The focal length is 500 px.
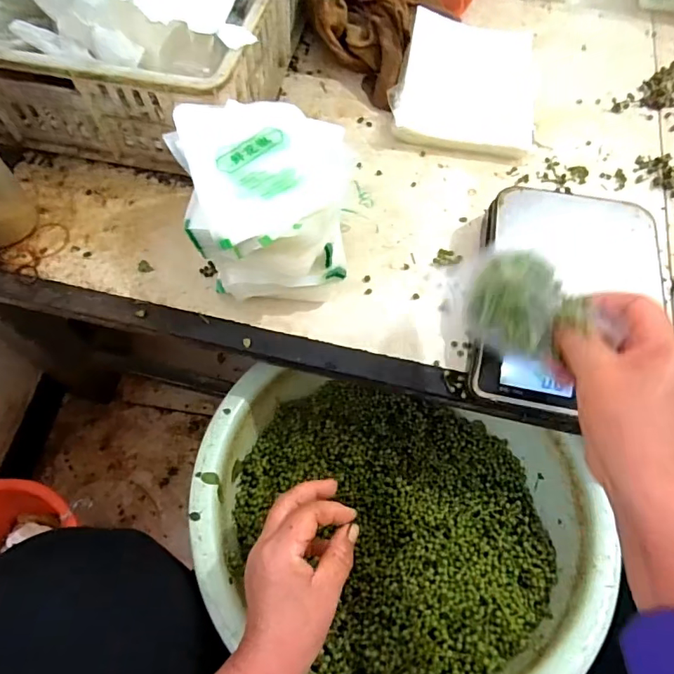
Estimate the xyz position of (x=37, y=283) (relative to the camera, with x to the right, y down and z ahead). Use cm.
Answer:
(-29.5, -5.3, 49.4)

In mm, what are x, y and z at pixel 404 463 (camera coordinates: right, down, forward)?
(74, 139, 548)

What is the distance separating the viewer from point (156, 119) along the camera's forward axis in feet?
1.62

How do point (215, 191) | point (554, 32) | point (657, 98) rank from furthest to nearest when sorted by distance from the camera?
point (554, 32), point (657, 98), point (215, 191)

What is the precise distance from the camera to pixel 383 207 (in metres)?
0.54

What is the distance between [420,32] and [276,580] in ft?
2.07

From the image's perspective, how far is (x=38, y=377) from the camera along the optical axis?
2.832 ft

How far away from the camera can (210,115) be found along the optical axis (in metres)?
0.44

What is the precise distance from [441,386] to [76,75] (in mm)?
436

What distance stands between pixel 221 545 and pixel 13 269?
0.34 metres

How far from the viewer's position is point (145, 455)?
88.6 cm

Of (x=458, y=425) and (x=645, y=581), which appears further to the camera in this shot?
(x=458, y=425)

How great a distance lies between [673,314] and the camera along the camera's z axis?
484mm

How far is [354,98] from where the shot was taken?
2.034 ft

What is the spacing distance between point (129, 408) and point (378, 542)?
1.971 feet

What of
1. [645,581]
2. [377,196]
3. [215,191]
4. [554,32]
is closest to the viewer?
[645,581]

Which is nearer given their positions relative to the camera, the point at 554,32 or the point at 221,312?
the point at 221,312

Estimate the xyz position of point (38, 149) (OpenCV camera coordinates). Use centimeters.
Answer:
(-33.8, -21.2, 56.7)

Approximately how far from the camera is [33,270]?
500 mm

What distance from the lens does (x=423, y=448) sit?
0.57 meters

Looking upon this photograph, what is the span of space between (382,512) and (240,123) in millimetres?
398

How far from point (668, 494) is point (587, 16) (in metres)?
0.72

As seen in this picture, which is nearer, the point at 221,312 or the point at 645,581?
the point at 645,581
